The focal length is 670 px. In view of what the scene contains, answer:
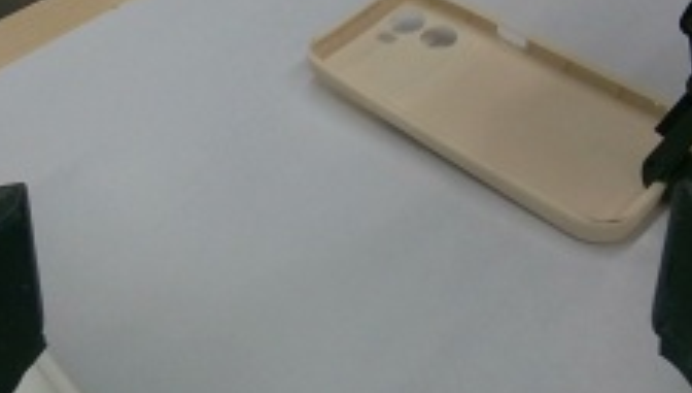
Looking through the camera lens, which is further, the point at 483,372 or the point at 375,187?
the point at 375,187

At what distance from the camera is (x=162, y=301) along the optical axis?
0.25 m

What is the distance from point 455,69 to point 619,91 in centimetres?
7.6

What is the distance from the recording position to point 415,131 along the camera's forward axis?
0.30m

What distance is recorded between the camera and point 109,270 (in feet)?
0.86

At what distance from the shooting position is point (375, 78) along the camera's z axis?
0.34m

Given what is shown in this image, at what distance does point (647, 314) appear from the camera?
9.46 inches

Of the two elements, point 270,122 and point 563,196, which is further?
point 270,122

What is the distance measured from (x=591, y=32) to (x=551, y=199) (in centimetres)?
13.4

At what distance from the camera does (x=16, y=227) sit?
0.08 metres

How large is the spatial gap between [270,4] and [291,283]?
0.21 m

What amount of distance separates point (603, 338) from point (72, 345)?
0.19m

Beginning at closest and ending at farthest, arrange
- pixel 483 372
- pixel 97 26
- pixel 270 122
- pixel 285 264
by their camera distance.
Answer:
pixel 483 372, pixel 285 264, pixel 270 122, pixel 97 26

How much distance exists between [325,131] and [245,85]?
2.31 inches

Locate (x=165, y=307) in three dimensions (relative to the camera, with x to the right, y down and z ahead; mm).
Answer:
(-68, 42, 249)

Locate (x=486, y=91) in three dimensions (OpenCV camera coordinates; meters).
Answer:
(0.067, -0.051, 0.327)

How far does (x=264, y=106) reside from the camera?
332 mm

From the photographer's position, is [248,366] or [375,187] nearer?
[248,366]

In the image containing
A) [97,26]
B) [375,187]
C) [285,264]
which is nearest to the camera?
[285,264]

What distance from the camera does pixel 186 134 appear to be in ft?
1.05

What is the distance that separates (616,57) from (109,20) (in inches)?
11.42

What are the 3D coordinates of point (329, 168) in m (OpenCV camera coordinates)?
(-0.008, -0.013, 0.299)

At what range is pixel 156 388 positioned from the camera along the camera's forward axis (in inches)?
8.93
